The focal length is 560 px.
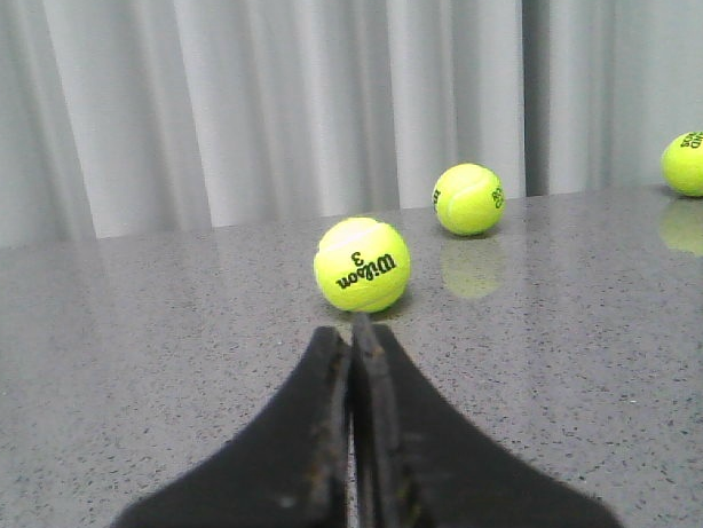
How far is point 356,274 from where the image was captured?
37.0 cm

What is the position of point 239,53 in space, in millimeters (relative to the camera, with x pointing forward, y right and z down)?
(628, -127, -239)

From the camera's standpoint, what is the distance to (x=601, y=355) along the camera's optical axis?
32.0 centimetres

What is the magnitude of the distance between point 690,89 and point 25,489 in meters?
0.70

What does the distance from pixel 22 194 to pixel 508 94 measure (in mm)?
583

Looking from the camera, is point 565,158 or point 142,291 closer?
point 142,291

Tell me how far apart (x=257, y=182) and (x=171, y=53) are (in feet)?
0.57

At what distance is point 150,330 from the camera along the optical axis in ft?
1.37

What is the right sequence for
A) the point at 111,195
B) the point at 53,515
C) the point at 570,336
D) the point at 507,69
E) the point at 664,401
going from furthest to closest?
1. the point at 111,195
2. the point at 507,69
3. the point at 570,336
4. the point at 664,401
5. the point at 53,515

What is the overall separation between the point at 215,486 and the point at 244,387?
27.3cm

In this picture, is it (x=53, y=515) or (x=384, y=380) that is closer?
(x=384, y=380)

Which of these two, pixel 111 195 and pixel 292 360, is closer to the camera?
pixel 292 360

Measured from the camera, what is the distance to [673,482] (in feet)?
0.75

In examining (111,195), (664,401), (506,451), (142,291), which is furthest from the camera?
(111,195)

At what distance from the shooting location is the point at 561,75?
61.5cm

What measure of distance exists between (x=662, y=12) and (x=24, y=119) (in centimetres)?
72.9

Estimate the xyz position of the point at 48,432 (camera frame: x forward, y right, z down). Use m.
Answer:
(0.309, -0.163, 0.090)

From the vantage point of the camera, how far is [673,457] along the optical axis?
241 millimetres

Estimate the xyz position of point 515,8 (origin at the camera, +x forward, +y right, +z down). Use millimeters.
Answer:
(586, 174, -270)

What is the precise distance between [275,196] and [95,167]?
0.21 metres

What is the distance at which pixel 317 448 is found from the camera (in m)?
0.07

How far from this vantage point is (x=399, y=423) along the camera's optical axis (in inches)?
3.13

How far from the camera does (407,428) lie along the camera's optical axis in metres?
0.08
